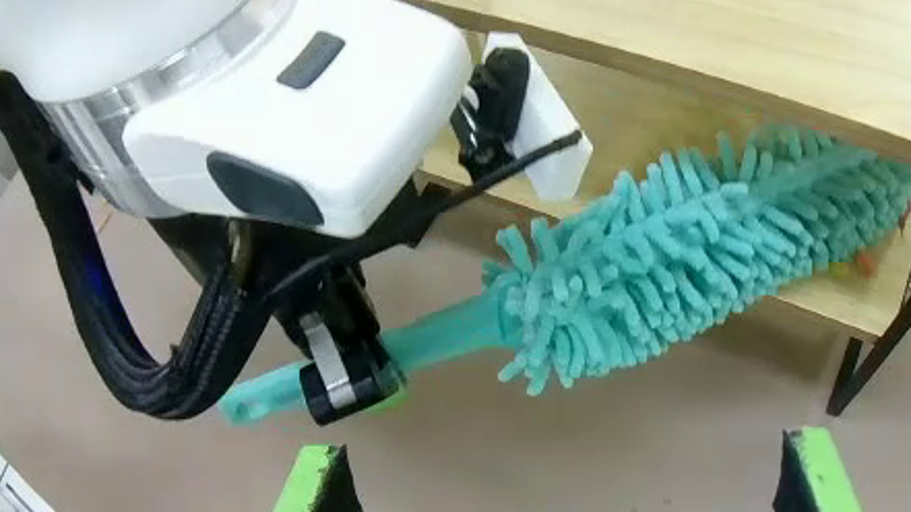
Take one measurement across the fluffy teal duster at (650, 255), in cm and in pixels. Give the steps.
Real size ~ 8.8 cm
Endpoints: (616, 182), (689, 336)
Size in pixels = sqrt((689 - 616)**2 + (336 - 182)**2) = 170 px
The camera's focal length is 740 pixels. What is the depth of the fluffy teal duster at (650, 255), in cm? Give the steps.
Depth = focal length * real size / size in pixels = 740 * 8.8 / 170 = 38.3 cm
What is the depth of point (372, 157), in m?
0.168
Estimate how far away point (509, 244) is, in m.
0.363
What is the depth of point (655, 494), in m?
0.544
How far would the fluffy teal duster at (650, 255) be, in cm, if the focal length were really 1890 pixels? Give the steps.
Depth = focal length * real size / size in pixels = 1890 * 8.8 / 170 = 97.8 cm
